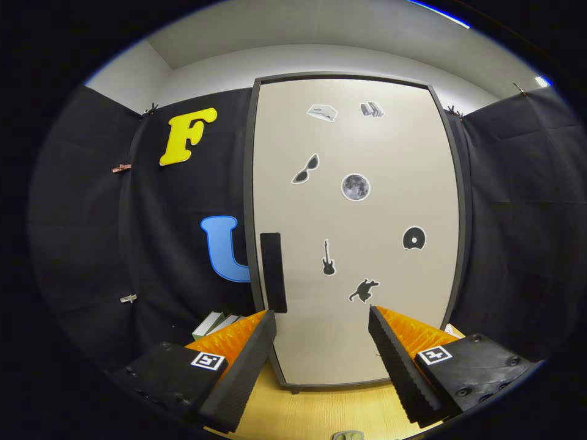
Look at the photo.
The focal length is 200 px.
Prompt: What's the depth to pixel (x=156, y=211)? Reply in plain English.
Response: The camera sees pixel (x=156, y=211) at a depth of 73.3 cm.

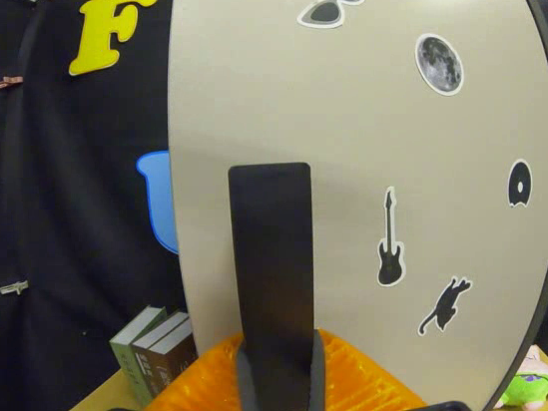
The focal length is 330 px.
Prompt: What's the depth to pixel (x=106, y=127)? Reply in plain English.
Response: The camera sees pixel (x=106, y=127) at a depth of 64.5 cm.

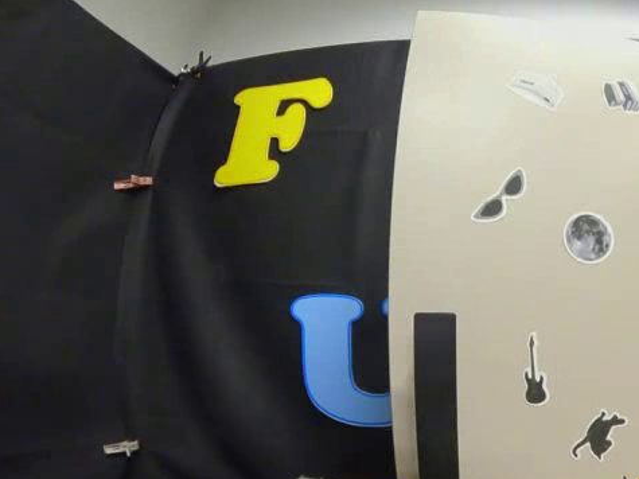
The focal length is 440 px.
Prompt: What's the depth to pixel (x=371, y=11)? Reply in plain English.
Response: The camera sees pixel (x=371, y=11) at a depth of 110.9 cm.

